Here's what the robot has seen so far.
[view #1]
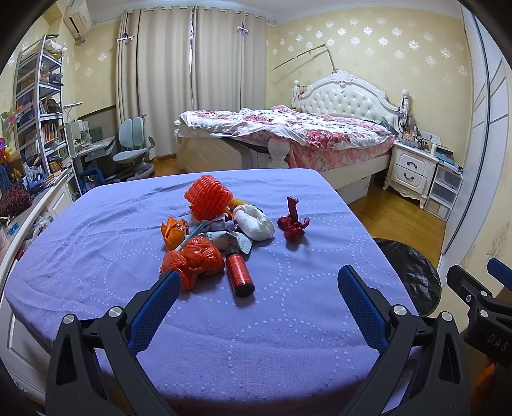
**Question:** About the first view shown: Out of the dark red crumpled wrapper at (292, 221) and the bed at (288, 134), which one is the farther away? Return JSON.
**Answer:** {"estimate": "bed"}

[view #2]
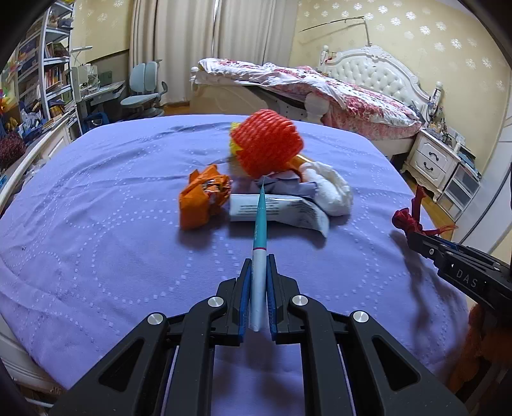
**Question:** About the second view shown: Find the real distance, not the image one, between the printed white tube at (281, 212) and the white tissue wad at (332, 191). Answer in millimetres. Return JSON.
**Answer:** {"estimate_mm": 61}

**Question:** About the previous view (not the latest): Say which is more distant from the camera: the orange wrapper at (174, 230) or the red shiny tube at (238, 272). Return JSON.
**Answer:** {"estimate": "orange wrapper"}

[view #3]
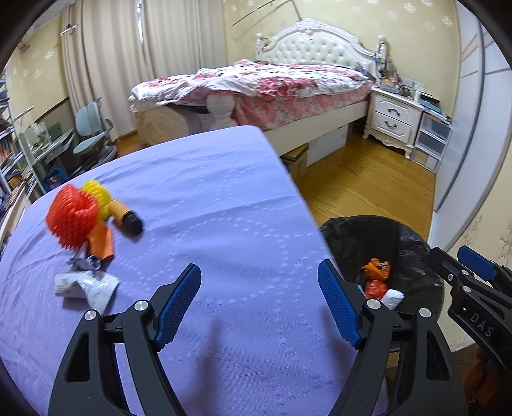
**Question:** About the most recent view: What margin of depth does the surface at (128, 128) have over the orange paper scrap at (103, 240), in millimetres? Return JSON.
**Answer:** {"estimate_mm": 1975}

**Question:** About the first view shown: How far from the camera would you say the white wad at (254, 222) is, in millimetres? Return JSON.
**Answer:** {"estimate_mm": 289}

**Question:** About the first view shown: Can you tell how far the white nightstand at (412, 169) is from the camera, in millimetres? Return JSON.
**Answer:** {"estimate_mm": 1480}

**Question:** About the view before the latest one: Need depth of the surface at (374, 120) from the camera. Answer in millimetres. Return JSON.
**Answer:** {"estimate_mm": 830}

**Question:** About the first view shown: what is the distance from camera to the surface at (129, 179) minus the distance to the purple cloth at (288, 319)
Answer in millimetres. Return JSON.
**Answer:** {"estimate_mm": 1779}

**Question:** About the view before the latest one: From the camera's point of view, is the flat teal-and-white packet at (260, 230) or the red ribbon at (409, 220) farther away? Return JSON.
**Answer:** {"estimate": "red ribbon"}

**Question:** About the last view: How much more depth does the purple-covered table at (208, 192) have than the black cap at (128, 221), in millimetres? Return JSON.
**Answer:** {"estimate_mm": 48}

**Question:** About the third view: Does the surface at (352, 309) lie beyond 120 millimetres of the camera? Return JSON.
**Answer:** {"estimate": false}

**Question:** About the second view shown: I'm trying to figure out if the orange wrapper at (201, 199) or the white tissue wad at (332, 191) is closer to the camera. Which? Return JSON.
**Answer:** {"estimate": "orange wrapper"}

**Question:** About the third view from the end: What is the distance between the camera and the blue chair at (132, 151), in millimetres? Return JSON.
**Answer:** {"estimate_mm": 1986}

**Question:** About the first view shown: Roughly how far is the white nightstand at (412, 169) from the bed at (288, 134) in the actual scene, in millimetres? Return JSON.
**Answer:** {"estimate_mm": 1623}

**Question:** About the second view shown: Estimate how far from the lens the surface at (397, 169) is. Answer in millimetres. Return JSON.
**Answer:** {"estimate_mm": 1671}

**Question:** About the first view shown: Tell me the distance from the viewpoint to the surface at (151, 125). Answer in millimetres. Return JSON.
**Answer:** {"estimate_mm": 2311}

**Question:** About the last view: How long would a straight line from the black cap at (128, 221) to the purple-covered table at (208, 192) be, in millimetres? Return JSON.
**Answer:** {"estimate_mm": 101}

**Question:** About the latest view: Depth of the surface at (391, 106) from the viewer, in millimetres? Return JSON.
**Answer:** {"estimate_mm": 1251}

